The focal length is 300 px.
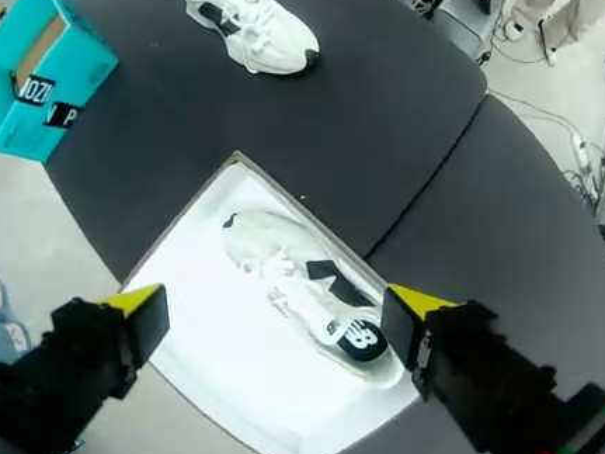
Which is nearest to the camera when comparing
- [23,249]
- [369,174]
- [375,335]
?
[375,335]

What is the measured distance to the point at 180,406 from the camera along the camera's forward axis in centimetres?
128.0

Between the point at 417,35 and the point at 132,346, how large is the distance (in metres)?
0.538

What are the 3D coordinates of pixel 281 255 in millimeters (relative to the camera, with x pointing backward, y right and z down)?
(-354, -25, 34)

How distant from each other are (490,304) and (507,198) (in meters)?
0.171

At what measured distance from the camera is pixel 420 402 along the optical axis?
16.32 inches

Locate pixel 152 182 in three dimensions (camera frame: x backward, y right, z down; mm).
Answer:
(-431, -242, -68)

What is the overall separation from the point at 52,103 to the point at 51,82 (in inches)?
1.92

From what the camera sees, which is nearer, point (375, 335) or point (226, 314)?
point (375, 335)

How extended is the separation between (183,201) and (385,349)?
366 millimetres

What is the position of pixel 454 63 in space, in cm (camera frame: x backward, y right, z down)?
(-39.4, 26.4, -25.9)

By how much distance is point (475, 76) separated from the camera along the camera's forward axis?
393 millimetres

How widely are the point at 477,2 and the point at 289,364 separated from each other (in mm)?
1353

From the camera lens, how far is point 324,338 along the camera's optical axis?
1.087ft

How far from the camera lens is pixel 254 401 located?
0.424 metres

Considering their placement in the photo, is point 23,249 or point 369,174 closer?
point 369,174

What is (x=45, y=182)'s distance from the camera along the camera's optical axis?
128.4 cm

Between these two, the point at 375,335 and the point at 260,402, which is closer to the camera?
the point at 375,335

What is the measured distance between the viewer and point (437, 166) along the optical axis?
0.405m

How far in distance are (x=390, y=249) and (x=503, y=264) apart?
8.14 inches

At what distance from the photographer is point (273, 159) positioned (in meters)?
0.418

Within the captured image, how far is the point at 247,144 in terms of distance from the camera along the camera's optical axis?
419 mm

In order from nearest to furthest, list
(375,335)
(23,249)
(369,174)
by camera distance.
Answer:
(375,335) → (369,174) → (23,249)
